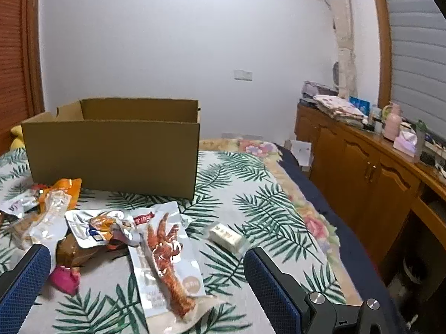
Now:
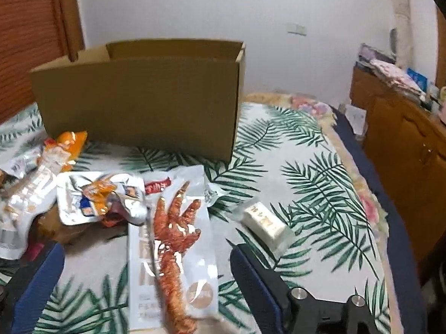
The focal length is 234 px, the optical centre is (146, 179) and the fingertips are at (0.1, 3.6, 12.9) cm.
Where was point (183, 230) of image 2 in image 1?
[170, 244]
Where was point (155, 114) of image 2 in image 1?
[133, 165]
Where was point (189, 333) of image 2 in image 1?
[191, 308]
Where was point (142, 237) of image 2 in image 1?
[139, 254]
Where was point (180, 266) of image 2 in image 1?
[173, 268]
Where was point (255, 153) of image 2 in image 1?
[211, 191]
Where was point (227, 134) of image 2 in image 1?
[190, 178]
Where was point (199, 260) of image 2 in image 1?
[186, 263]
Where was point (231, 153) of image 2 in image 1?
[193, 192]
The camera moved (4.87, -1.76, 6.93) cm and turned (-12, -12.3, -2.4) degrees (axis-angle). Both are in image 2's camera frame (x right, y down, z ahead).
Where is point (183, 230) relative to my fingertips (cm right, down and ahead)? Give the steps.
Same point in image 1: (170, 244)
Lens distortion: small
With the camera's turn undone = (170, 244) rotated by (12, 12.3, 2.4) degrees = (219, 197)
Shift in x = 219 - 183 = 36 px
Pixels from centre = 219 - 146 = 73 px
Depth = (focal length * move right - pixels from centre * move ahead) / shift = (234 * 4.87 - 73 * 6.93) / 36 = (1139.58 - 505.89) / 36 = 633.69 / 36 = 17.6 cm
Right of the camera = (x - centre x) * depth / focal length = (183 - 146) * 17.6 / 234 = 2.8 cm
Down from the camera = (y - centre y) * depth / focal length = (230 - 179) * 17.6 / 234 = 3.8 cm
From the fingertips = (right, down, depth) - fingertips = (2.8, 3.8, 17.6) - (0.1, 3.6, 12.9) = (2.7, 0.2, 4.7) cm
Would the fingertips close on that exact spot? no
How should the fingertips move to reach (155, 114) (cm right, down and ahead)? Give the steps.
Same point in image 1: (133, 165)
Lens distortion: small
With the camera's turn undone = (133, 165) rotated by (12, 12.3, 2.4) degrees = (186, 114)
Shift in x = 186 - 155 = 31 px
Pixels from centre = 186 - 146 = 40 px
Depth = (focal length * move right - pixels from centre * move ahead) / shift = (234 * 4.87 - 40 * 6.93) / 31 = (1139.58 - 277.2) / 31 = 862.38 / 31 = 27.8 cm
Right of the camera ≈ 1.0 cm
Down from the camera ≈ -7.9 cm
From the fingertips = (right, down, depth) - fingertips = (1.0, -7.9, 27.8) - (0.1, 3.6, 12.9) = (0.9, -11.5, 14.9) cm
Would the fingertips close on that exact spot? no
